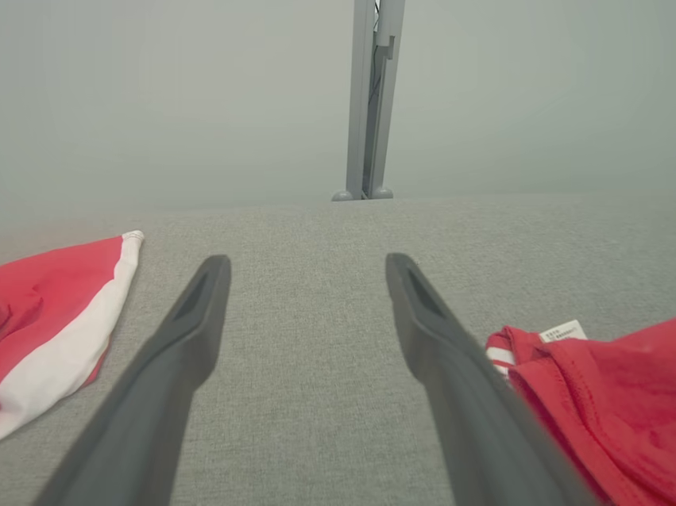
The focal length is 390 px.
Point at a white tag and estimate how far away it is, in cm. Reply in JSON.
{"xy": [567, 330], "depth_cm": 21.4}
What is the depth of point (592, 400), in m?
0.17
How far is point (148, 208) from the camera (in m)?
0.72
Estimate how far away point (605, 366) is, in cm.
18.3
